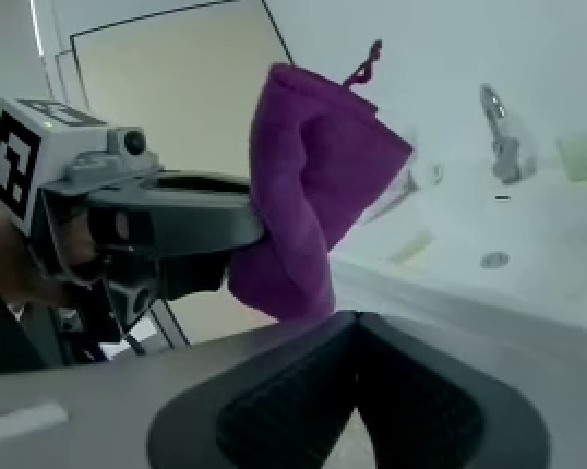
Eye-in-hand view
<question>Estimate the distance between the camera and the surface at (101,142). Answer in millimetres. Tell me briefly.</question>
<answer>Maybe 209 millimeters.</answer>
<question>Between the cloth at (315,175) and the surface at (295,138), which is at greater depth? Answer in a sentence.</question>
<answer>The cloth at (315,175) is deeper.</answer>
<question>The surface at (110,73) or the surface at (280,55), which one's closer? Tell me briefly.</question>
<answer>The surface at (110,73), I think.</answer>
